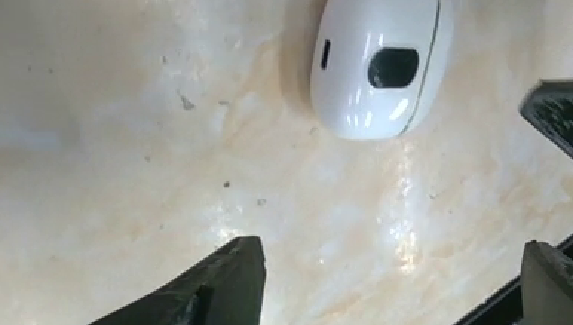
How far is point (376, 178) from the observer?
24.0 centimetres

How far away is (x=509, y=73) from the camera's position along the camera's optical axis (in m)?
0.258

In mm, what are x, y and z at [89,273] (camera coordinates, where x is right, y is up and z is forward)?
(-53, -31, 188)

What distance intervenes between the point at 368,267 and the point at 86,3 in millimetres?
153

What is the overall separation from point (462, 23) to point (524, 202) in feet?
0.406

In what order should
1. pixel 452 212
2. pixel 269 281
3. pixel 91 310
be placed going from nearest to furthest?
pixel 91 310 → pixel 269 281 → pixel 452 212

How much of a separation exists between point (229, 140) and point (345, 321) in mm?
111

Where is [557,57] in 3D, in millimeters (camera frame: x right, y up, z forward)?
(121, 47, 273)

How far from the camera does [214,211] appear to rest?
203 mm

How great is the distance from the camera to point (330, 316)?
10.25 inches

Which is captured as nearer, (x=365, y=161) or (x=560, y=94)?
(x=560, y=94)

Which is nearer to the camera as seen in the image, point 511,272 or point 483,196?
point 483,196

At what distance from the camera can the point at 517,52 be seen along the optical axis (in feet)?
0.838

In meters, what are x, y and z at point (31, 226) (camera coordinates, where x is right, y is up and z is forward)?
(-0.063, -0.016, 0.172)

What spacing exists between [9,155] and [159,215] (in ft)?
0.148

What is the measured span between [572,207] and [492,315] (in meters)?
0.078

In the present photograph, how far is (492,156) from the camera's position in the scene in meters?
0.278

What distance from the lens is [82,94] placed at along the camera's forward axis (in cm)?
16.4

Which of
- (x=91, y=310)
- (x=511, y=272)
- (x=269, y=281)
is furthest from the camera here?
(x=511, y=272)

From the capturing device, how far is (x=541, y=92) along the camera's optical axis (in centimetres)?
18.2

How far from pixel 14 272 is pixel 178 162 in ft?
0.163

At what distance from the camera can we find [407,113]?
0.645ft
